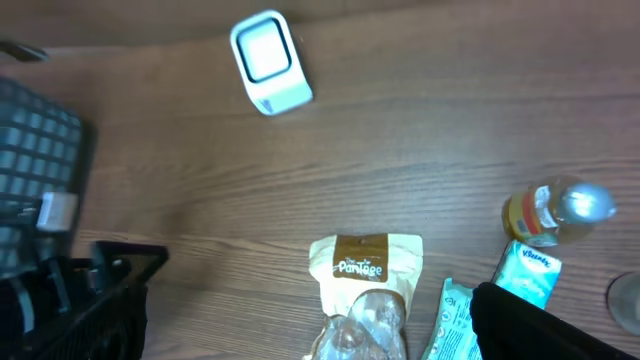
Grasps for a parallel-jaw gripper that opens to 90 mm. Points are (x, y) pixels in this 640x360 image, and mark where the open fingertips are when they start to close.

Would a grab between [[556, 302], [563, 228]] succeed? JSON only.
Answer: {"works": false, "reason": "finger_hits_object"}

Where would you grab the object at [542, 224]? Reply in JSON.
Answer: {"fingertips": [[559, 251], [609, 173]]}

